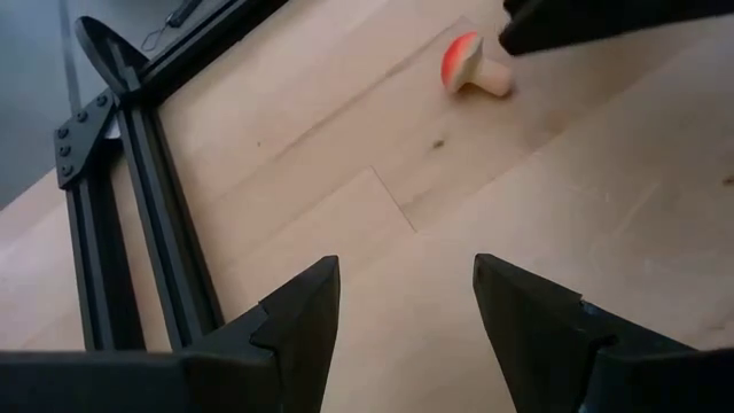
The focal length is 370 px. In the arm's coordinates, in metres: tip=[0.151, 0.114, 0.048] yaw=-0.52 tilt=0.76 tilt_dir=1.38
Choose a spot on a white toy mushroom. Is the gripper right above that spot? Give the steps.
White toy mushroom: pixel (467, 68)
Going straight down, the gripper lands at: (436, 301)
Offset right in the image ≈ 0.026 m
Offset up in the image ≈ 0.110 m
Image right, in the arm's axes = (cos(yaw), sin(yaw)) = (cos(-0.52), sin(-0.52)) = (0.868, -0.497)
Image up, in the arm's axes = (-sin(yaw), cos(yaw)) = (0.497, 0.868)
Move = offset right × image right + offset up × image up = 0.026 × (0.868, -0.497) + 0.110 × (0.497, 0.868) = (0.077, 0.083) m
Goal = tip + move = (0.151, 0.114) + (0.077, 0.083) = (0.228, 0.197) m
Distance to move = √(0.077² + 0.083²) = 0.113 m
Lined up (within 0.02 m)? 0.113 ≥ 0.02, so no
